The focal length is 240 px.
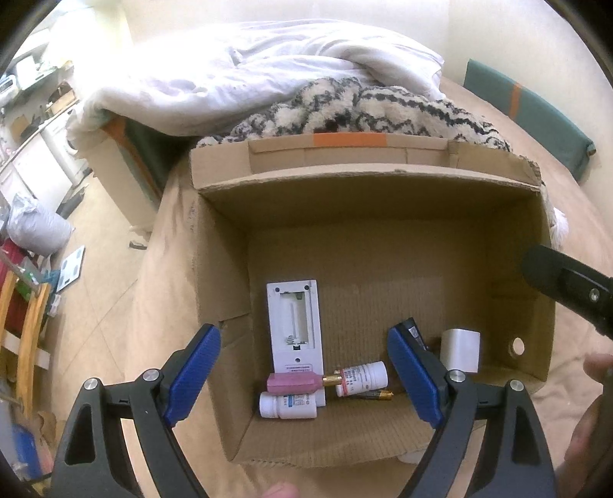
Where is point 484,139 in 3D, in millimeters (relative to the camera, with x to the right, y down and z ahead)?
(302, -193, 281)

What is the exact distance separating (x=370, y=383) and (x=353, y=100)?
1.213 feet

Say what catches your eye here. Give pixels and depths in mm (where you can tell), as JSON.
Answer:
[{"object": "red-labelled white bottle", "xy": [364, 378], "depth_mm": 184}, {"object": "open cardboard box", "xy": [222, 268], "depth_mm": 176}, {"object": "white remote", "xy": [293, 318], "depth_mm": 210}, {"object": "floor", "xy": [103, 238]}, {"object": "white duvet", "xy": [249, 84]}, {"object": "white charger", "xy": [460, 350], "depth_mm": 179}]

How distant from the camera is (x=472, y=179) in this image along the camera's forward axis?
0.137 m

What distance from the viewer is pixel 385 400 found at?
0.189 m

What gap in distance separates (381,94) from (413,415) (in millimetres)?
415

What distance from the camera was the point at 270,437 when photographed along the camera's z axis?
0.480 ft

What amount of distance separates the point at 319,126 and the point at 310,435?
358 mm

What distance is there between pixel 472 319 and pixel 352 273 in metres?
0.156

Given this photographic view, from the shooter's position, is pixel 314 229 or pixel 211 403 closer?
pixel 211 403

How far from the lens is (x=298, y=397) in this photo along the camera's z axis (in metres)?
0.174

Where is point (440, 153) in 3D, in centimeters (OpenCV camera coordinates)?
(19.0, -13.9, 27.5)

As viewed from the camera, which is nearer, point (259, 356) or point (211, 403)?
point (211, 403)

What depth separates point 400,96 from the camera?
0.301 m

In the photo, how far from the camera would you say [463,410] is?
0.156ft

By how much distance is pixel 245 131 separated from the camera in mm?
306

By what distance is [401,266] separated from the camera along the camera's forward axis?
231 millimetres
